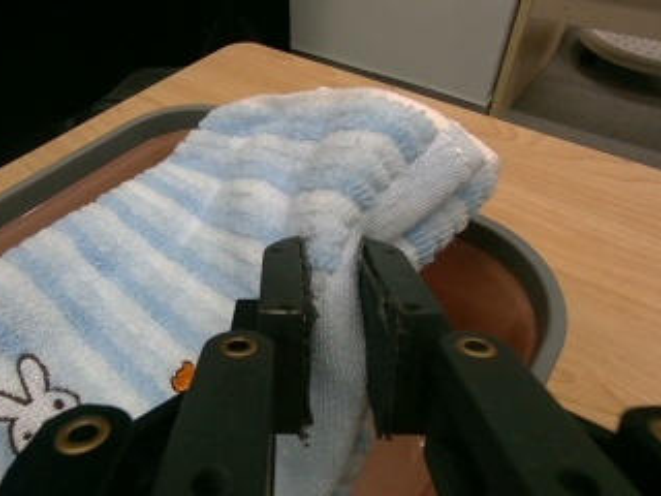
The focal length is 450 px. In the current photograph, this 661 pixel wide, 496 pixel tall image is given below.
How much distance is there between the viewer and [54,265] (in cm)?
12.9

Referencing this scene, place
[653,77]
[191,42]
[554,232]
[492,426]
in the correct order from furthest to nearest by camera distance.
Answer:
[653,77]
[191,42]
[554,232]
[492,426]

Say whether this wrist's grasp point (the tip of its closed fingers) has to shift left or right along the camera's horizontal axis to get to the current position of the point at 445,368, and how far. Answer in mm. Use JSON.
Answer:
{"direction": "right", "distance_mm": 18}

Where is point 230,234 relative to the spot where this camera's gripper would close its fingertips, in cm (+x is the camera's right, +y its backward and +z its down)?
(-2.9, -2.3, -1.1)

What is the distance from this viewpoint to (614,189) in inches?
11.96

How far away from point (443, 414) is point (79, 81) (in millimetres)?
1432

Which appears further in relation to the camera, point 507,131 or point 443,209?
point 507,131

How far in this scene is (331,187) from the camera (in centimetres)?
11.2

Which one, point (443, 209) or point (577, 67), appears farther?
point (577, 67)

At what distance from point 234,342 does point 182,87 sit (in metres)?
0.39

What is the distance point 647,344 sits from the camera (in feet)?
0.75

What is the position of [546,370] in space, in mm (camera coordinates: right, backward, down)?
(55, -120, 32)

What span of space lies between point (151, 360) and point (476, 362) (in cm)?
7.8

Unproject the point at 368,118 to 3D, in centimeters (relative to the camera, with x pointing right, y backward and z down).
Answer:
(1.0, -12.4, -3.5)

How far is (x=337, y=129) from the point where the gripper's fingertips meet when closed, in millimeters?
47

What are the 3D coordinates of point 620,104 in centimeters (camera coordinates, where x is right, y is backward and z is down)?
(86.7, -142.2, -43.2)

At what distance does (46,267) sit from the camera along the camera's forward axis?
0.13 meters

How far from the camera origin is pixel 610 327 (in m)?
0.23

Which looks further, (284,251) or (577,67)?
(577,67)

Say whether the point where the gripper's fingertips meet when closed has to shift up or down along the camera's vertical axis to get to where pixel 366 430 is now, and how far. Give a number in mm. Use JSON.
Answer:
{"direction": "down", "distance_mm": 33}

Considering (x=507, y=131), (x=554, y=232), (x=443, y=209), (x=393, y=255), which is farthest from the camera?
(x=507, y=131)

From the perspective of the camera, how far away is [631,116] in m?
1.38

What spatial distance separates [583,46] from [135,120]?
6.204ft

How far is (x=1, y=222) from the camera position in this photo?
16.7cm

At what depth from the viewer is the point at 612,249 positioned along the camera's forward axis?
26.8 cm

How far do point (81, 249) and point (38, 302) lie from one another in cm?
2.5

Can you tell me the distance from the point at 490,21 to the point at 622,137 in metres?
0.51
